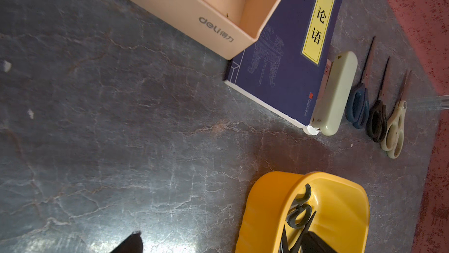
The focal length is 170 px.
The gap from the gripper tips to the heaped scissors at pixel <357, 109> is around 33 cm.
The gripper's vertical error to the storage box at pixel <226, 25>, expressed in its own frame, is 11 cm up.
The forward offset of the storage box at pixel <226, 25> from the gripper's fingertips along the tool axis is 9 cm.
